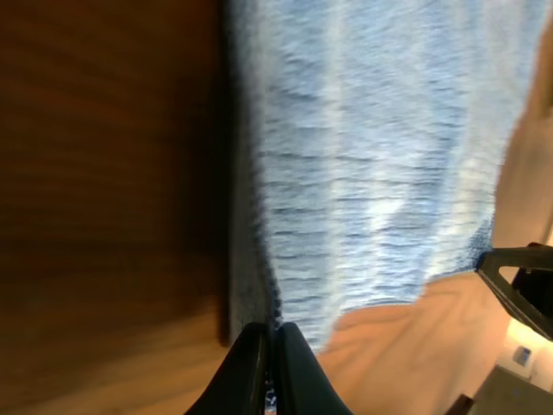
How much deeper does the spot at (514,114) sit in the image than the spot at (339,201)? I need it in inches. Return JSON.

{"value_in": 5.9}

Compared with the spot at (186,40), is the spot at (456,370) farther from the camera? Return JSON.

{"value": true}

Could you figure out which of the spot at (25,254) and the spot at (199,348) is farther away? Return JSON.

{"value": "spot at (199,348)"}

